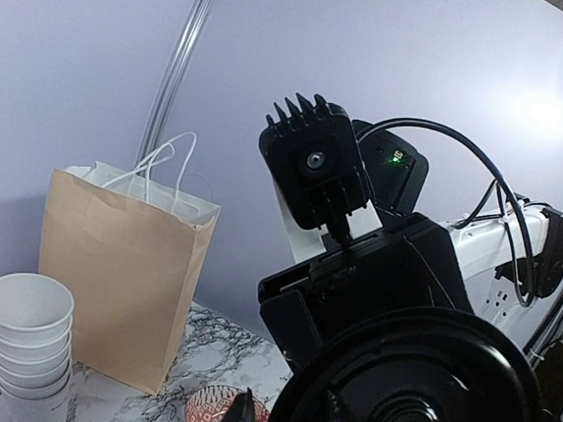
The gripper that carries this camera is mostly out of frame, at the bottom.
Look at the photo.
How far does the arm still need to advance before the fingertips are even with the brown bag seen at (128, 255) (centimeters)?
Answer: 25.1 centimeters in the pointing direction.
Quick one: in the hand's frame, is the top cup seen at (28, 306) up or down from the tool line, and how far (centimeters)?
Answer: Go 7.8 centimeters down.
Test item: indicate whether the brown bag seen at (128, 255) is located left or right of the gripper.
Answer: My answer: left.
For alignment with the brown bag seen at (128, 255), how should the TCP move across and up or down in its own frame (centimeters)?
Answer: It's 18.5 centimeters left and 8.2 centimeters down.
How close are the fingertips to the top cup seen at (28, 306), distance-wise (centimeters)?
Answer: 29.4 centimeters.
